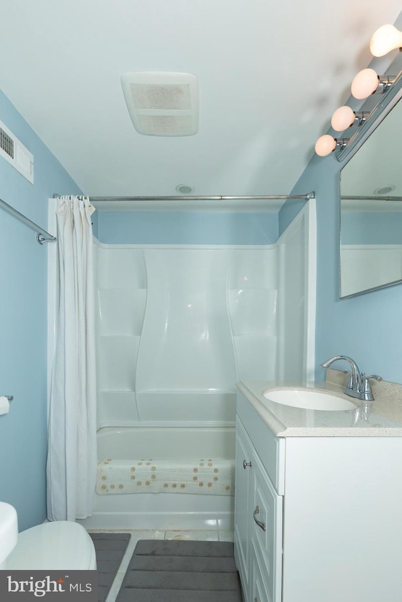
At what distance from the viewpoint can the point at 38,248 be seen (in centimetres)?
206

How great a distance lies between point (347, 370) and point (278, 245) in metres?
1.79

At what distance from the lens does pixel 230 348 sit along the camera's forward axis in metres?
3.26

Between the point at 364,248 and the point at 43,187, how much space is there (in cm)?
171

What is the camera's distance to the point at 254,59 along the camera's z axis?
1.46 metres

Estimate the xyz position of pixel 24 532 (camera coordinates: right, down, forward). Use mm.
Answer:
(-652, 858, 1391)

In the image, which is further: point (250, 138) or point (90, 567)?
point (250, 138)

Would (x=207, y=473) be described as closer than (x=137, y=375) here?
Yes

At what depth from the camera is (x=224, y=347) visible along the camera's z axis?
327cm

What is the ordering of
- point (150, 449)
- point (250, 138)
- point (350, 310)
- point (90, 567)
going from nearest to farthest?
point (90, 567) → point (350, 310) → point (250, 138) → point (150, 449)

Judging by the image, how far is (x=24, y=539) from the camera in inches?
52.8

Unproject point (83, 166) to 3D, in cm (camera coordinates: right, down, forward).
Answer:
(-76, -86, 241)

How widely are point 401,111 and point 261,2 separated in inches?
22.8

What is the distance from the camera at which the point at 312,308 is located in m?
2.20

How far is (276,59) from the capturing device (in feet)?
4.78

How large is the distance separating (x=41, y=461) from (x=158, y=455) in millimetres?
1146

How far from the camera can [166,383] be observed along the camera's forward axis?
3.22m

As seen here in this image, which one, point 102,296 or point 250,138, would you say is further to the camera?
point 102,296

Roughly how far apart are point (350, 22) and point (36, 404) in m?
2.17

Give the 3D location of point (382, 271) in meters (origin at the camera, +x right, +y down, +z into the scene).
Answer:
(0.66, -0.11, 1.37)

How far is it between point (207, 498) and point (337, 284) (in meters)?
1.52

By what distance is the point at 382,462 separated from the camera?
3.25 ft

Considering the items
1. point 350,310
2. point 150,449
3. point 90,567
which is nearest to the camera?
point 90,567
